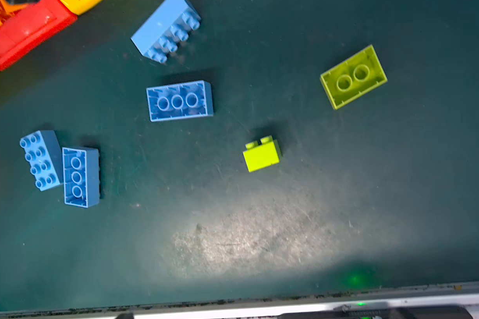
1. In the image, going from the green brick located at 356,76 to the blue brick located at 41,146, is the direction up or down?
Down
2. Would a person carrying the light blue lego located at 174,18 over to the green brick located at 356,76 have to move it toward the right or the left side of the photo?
Right
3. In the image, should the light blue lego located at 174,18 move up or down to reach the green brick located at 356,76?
Down
